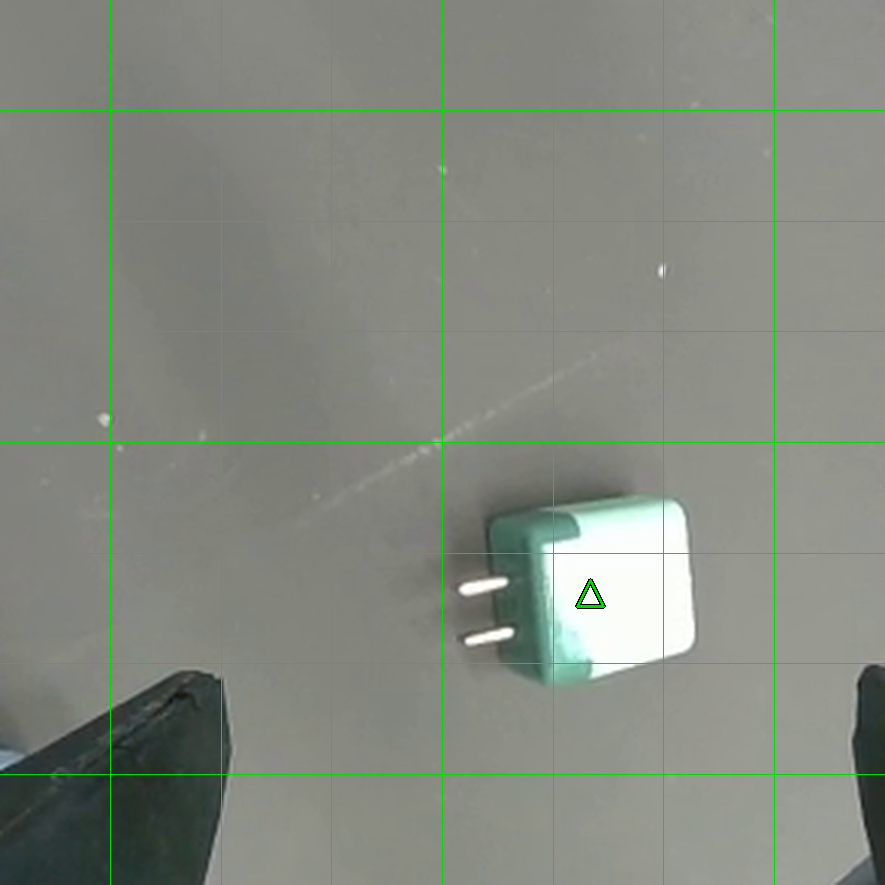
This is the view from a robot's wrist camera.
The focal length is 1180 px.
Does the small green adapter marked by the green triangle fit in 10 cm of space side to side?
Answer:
Yes
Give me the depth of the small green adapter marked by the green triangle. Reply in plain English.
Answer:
Roughly 28.7 cm from the viewpoint.
